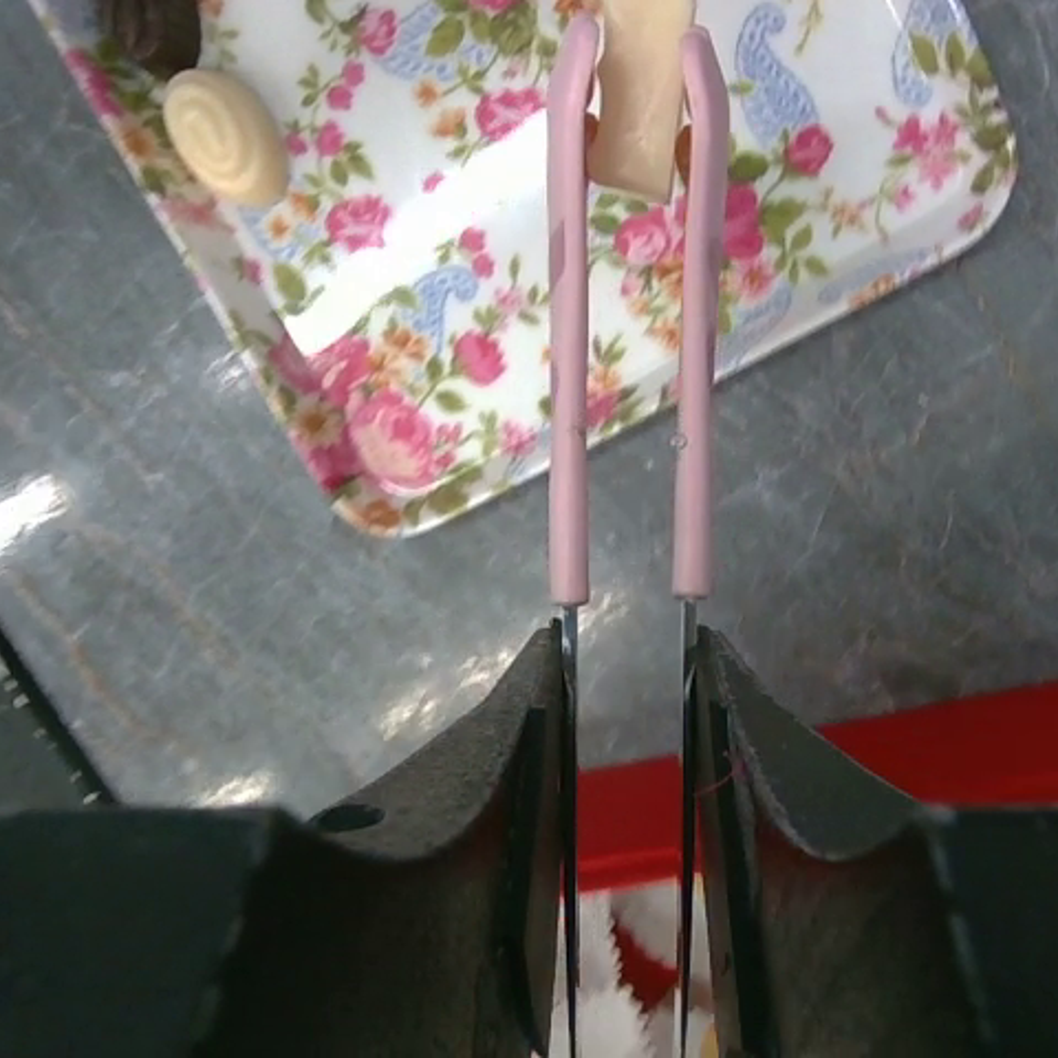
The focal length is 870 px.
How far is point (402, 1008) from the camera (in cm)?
5.4
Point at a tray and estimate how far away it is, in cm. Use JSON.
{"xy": [871, 170], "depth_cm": 23.6}
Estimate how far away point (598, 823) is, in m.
0.25
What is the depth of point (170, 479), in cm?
27.1
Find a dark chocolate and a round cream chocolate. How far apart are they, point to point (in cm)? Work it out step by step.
Dark chocolate: pixel (159, 45), depth ≈ 23.0 cm
Round cream chocolate: pixel (223, 133), depth ≈ 23.1 cm
Offset across the image ≈ 2.9 cm
Depth offset = 23.1 - 23.0 = 0.1 cm
Straight-line distance = √(offset across the image² + depth offset²) = √(2.9² + 0.1²) = 2.9 cm
